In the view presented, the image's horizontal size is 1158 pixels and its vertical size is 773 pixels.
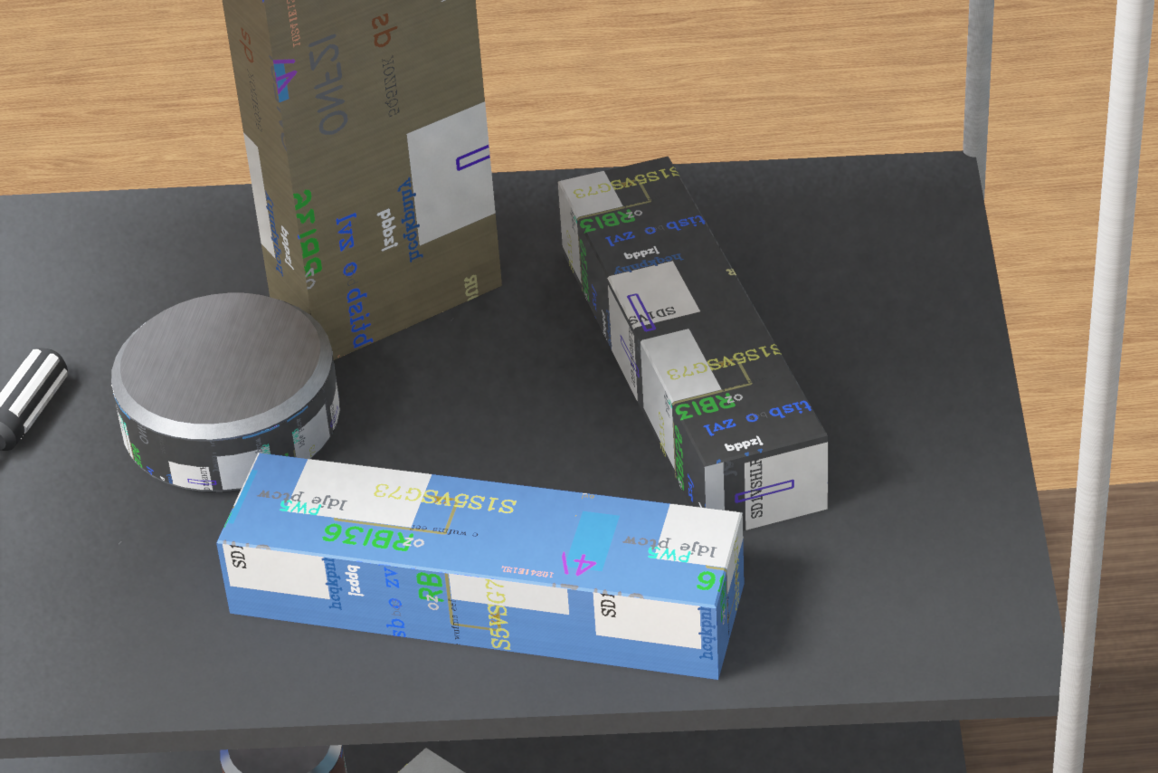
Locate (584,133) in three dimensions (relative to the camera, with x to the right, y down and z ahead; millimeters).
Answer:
(7, -294, 3338)

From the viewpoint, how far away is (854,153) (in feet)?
10.767

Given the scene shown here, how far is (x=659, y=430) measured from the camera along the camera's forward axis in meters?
1.094

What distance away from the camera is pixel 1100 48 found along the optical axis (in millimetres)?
3410

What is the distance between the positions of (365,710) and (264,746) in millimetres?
38

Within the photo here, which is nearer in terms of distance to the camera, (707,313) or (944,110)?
(707,313)

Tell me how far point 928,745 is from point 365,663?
45.8 cm

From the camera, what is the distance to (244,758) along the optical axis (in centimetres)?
124.2

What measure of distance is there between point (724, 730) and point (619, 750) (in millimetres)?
53

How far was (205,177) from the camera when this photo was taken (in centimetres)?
331.3

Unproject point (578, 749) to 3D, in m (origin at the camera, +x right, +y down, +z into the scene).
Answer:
(0.000, 0.178, 1.413)

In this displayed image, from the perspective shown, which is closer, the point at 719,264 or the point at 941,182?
the point at 719,264

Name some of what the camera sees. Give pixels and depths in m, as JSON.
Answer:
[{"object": "can", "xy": [224, 389], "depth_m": 1.087}]

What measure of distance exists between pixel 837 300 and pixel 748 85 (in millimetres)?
2255

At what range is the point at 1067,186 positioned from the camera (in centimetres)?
321.4

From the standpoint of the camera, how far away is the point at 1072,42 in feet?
11.231

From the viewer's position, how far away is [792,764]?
1.398 metres

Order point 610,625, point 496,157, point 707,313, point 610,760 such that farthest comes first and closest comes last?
point 496,157
point 610,760
point 707,313
point 610,625
